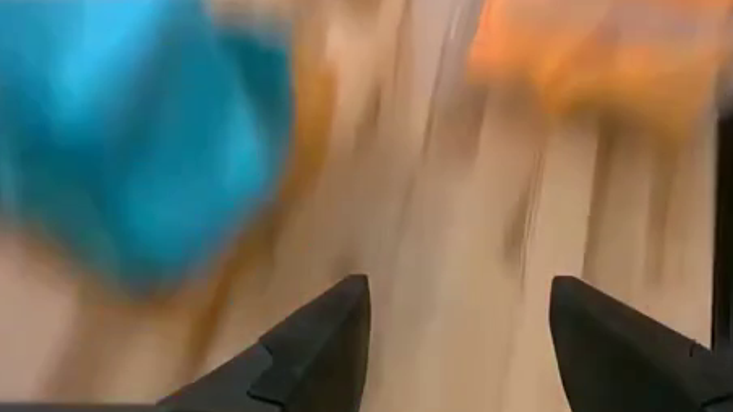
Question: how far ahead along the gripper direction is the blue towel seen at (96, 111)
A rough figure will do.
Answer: 14 cm

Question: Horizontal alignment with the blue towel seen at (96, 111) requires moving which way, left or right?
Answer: left

